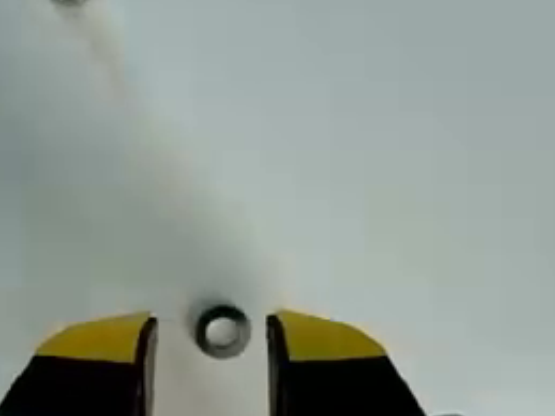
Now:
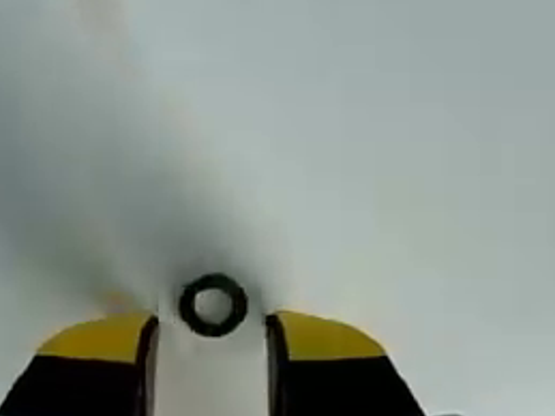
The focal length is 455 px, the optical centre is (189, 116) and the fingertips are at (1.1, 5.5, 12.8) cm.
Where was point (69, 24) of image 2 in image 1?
[79, 71]
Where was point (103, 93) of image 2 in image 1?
[109, 135]
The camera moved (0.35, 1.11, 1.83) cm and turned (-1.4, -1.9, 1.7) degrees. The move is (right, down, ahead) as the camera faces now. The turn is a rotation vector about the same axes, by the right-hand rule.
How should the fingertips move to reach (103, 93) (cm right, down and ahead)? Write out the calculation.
Match in image 1: (109, 135)
Lens distortion: small
Corrected for the turn = (109, 135) rotated by (1.4, 1.9, -1.7) degrees = (125, 126)
Shift in y = 126 - 93 = 33 px
Pixels from centre = 126 - 116 = 10 px
Depth = (focal length · move down - pixels from centre · move ahead) / shift = (455 · 1.11 - 10 · 1.83) / 33 = (505.05 - 18.3) / 33 = 486.75 / 33 = 14.8 cm
Right of the camera = (x - centre x) · depth / focal length = (103 - 189) · 14.8 / 455 = -2.8 cm
Down from the camera = (y - centre y) · depth / focal length = (93 - 116) · 14.8 / 455 = -0.7 cm
From the fingertips = (right, down, depth) - fingertips = (-2.8, -0.7, 14.8) - (1.1, 5.5, 12.8) = (-3.9, -6.2, 2.0) cm
Would the fingertips close on that exact spot? no
